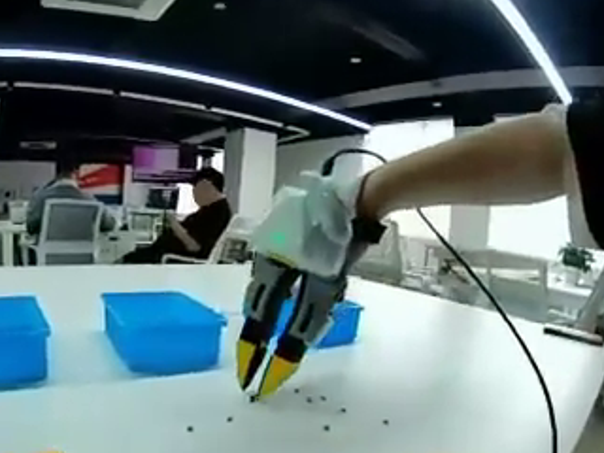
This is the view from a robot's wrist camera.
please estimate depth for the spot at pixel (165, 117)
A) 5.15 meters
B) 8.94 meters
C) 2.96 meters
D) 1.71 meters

A

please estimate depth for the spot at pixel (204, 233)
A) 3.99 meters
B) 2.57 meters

B

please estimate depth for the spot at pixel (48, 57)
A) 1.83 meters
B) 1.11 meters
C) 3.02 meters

C

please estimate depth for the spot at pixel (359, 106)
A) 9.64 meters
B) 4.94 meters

B

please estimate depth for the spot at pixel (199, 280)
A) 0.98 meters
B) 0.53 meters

A

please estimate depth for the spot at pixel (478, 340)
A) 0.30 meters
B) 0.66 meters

B

